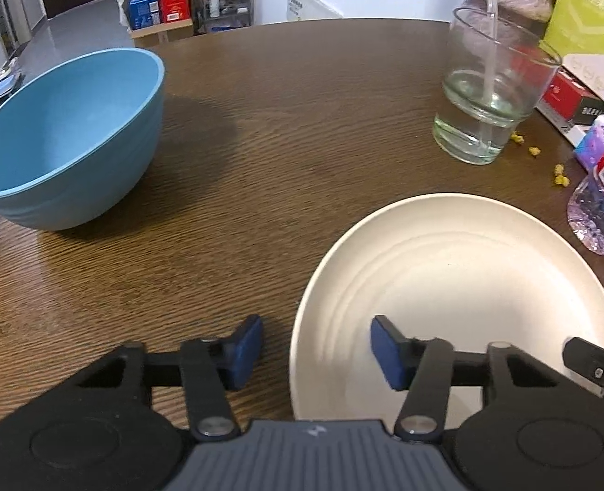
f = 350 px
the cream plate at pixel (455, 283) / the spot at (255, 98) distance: 22.3 cm
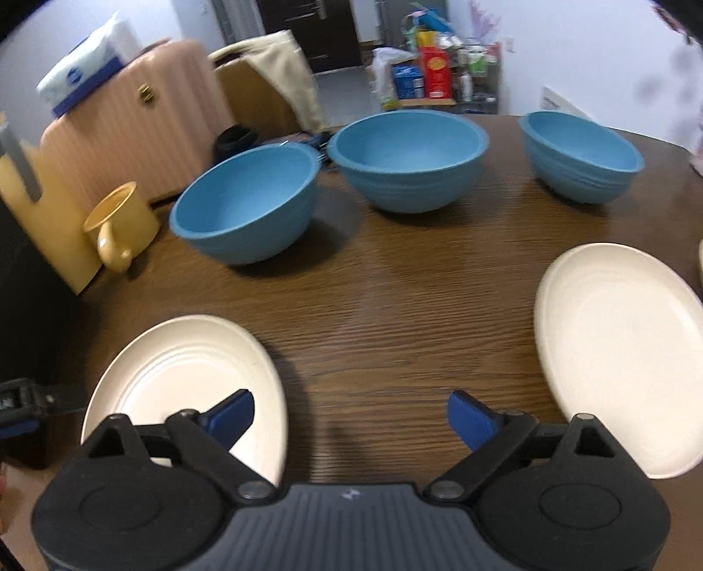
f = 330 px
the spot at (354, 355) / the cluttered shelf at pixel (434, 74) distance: 177.0 cm
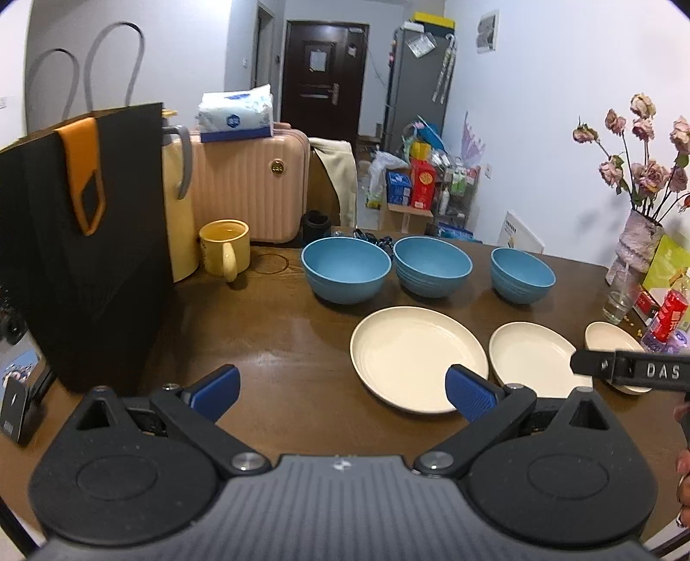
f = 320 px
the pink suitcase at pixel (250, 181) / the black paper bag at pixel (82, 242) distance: 40.6 cm
